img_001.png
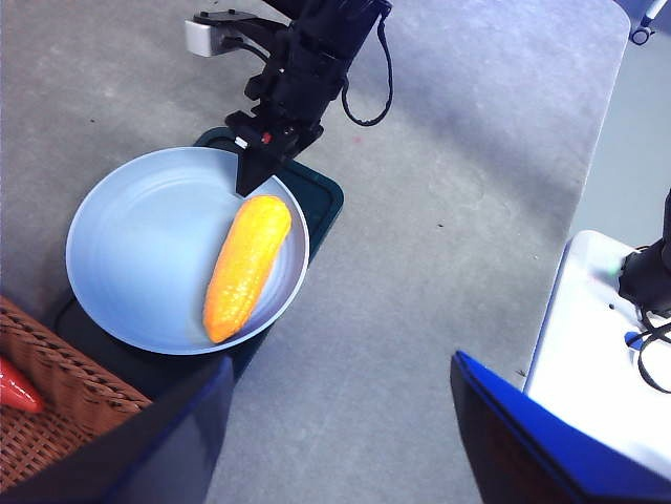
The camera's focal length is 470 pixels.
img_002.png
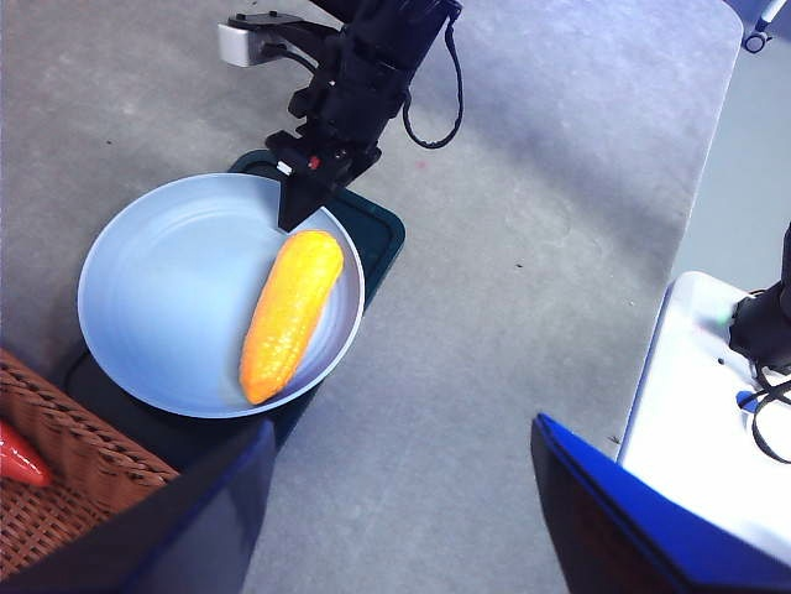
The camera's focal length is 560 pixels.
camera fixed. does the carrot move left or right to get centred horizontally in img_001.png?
Right.
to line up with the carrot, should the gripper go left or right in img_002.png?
Left.
